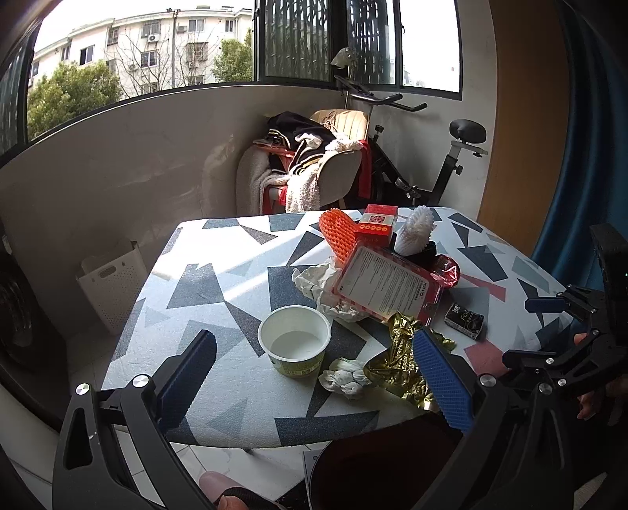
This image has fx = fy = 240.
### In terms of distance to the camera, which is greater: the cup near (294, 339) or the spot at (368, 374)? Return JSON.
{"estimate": "cup near (294, 339)"}

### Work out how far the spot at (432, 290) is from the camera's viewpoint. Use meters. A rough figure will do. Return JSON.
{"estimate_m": 0.35}

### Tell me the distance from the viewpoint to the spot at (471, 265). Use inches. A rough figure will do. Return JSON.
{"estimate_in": 18}

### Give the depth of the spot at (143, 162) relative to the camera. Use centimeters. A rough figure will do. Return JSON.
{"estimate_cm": 85}

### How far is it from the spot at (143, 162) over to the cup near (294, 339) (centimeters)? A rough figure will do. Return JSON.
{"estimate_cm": 109}

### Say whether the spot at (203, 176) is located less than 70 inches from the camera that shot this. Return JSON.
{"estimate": true}

